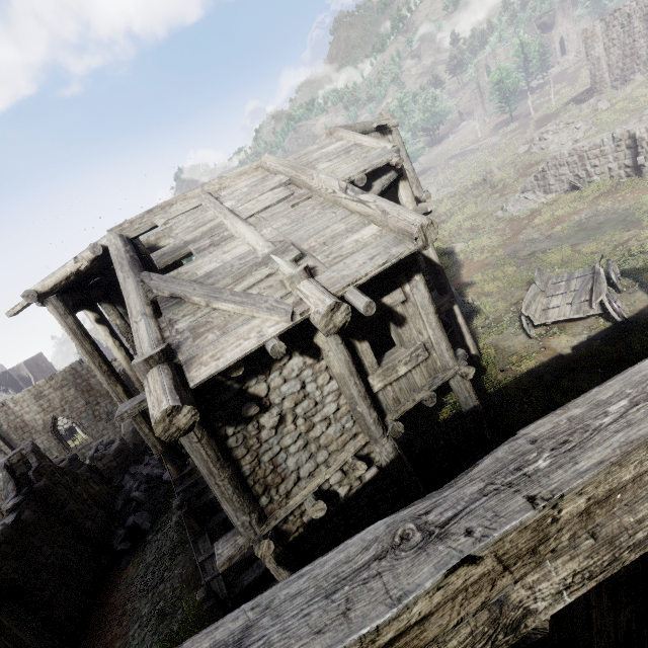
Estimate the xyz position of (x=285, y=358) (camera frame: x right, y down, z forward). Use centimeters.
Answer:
(-65, 58, 541)

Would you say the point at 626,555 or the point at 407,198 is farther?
the point at 407,198

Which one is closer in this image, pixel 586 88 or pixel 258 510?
pixel 258 510

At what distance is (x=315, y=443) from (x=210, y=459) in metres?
1.78

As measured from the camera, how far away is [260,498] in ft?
17.8

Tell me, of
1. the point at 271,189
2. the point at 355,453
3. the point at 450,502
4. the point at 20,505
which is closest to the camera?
the point at 450,502

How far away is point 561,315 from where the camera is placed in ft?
31.1

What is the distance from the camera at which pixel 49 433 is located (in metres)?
25.2

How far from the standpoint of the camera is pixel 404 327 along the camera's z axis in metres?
6.32

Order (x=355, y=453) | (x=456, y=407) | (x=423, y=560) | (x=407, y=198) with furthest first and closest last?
(x=456, y=407)
(x=407, y=198)
(x=355, y=453)
(x=423, y=560)

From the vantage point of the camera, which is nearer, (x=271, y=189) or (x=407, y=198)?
(x=271, y=189)

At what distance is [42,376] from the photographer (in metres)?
48.7

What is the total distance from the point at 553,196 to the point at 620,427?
80.6 feet

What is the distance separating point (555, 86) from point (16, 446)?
8675 cm

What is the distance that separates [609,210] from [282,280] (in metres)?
18.3

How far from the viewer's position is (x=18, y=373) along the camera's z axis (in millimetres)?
50594

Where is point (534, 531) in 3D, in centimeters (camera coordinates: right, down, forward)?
(98, 96, 151)

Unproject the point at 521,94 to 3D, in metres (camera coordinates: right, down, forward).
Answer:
(42.08, -48.75, 68.88)

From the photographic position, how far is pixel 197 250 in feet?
22.8

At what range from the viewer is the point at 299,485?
223 inches

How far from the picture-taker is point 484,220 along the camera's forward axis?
81.0 ft

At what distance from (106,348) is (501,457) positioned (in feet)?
264

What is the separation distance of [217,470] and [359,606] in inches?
162
